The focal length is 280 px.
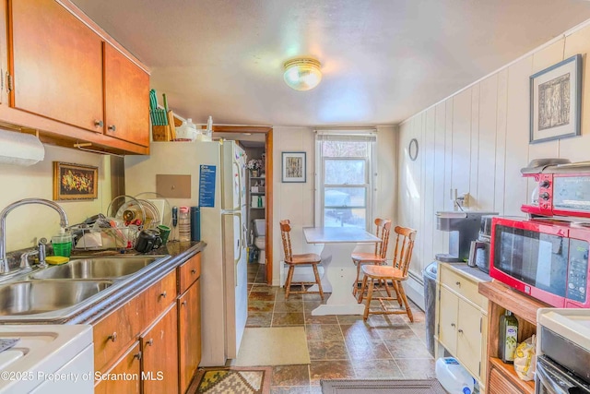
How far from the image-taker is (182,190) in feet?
6.66

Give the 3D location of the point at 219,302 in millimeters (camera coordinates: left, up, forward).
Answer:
(552, -772, 2072)

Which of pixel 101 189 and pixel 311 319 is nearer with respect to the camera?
pixel 101 189

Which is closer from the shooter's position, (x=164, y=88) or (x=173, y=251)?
(x=173, y=251)

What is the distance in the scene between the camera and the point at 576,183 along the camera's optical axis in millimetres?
1159

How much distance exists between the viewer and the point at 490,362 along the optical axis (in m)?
1.45

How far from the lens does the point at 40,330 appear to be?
750 mm

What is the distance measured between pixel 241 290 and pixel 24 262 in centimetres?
149

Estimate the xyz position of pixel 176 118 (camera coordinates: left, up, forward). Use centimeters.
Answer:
(122, 81, 290)

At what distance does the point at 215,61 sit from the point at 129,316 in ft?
4.99

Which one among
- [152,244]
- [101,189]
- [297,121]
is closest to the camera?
[152,244]

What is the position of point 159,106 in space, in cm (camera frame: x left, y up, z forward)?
(111, 74, 231)

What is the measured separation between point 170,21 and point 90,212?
135 cm

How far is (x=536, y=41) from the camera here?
61.8 inches

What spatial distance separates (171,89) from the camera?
235 cm

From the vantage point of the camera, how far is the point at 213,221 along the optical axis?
2047 mm

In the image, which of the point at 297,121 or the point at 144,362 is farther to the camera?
the point at 297,121

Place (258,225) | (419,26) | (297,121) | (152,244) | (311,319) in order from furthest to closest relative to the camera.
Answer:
(258,225) → (297,121) → (311,319) → (152,244) → (419,26)

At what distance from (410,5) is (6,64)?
5.22ft

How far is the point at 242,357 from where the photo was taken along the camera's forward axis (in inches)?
87.5

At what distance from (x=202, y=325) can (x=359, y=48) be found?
212cm

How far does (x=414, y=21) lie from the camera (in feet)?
4.49

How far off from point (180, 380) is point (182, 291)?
1.64ft
